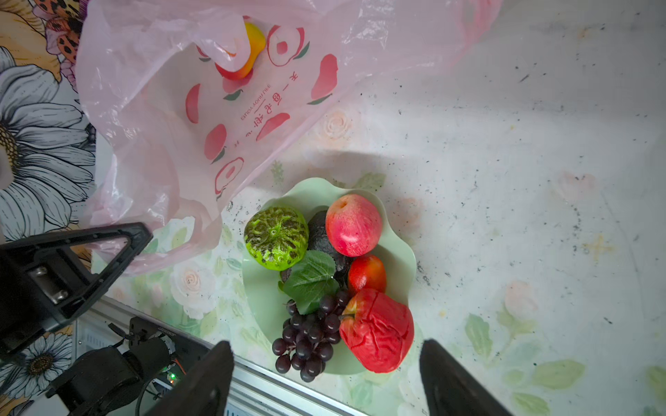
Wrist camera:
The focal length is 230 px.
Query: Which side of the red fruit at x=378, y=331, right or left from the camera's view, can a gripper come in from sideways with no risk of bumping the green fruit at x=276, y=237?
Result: right
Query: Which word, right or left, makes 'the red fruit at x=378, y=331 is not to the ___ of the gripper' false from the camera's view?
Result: right
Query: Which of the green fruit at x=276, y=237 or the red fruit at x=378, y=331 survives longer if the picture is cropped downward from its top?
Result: the red fruit
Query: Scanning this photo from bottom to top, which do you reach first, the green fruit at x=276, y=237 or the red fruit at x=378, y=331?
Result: the red fruit
